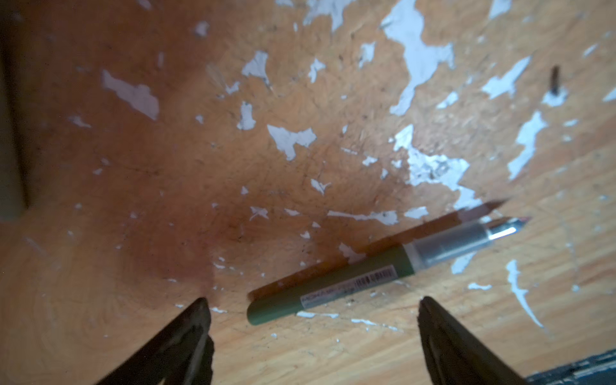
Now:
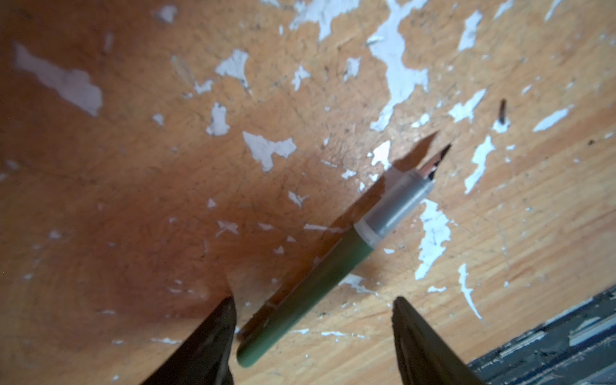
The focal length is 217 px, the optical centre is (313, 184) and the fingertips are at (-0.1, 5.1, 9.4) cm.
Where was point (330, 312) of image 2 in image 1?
[359, 300]
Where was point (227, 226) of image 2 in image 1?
[258, 211]
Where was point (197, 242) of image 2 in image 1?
[234, 225]
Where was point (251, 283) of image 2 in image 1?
[282, 264]
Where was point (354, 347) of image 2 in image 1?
[385, 338]
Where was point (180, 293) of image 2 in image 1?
[223, 269]
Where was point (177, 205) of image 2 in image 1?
[217, 192]
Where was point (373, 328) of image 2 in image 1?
[405, 321]
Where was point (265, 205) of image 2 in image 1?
[290, 192]
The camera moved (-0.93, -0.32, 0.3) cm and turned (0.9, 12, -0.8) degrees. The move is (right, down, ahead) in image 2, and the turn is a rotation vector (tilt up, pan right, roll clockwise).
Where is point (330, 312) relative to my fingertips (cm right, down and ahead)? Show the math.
Same point in image 1: (359, 300)
Lens distortion: small
With the camera's turn undone = (359, 300) rotated by (-0.9, -12, 0.8) degrees = (311, 302)
Disparity in x = 311 − 330 = -19 px
Pixels from centre = 311 − 313 = -2 px
Depth = (focal length × move right − pixels from centre × move ahead) / disparity = (217 × (-0.93) − (-2) × 0.3) / (-19) = (-201.81 − (-0.6)) / (-19) = -201.21 / (-19) = 10.6 cm
Right of the camera ≈ 0.8 cm
Down from the camera ≈ 5.9 cm
From the fingertips = (right, down, depth) − fingertips = (0.8, 5.9, 10.6) − (-0.1, 5.1, 9.4) = (0.9, 0.8, 1.2) cm
Between the fingers? maybe
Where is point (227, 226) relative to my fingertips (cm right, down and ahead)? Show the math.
Same point in image 1: (258, 211)
Lens distortion: small
With the camera's turn undone = (258, 211) rotated by (-0.9, -12, 0.8) degrees = (205, 216)
Disparity in x = 205 − 227 = -22 px
Pixels from centre = 205 − 313 = -108 px
Depth = (focal length × move right − pixels from centre × move ahead) / disparity = (217 × (-0.93) − (-108) × 0.3) / (-22) = (-201.81 − (-32.4)) / (-22) = -169.41 / (-22) = 7.7 cm
Right of the camera = (x − centre x) × depth / focal length = (227 − 313) × 7.7 / 217 = -3.1 cm
Down from the camera = (y − centre y) × depth / focal length = (226 − 184) × 7.7 / 217 = 1.5 cm
From the fingertips = (right, down, depth) − fingertips = (-3.1, 1.5, 7.7) − (-0.1, 5.1, 9.4) = (-3.0, -3.6, -1.7) cm
Between the fingers? no
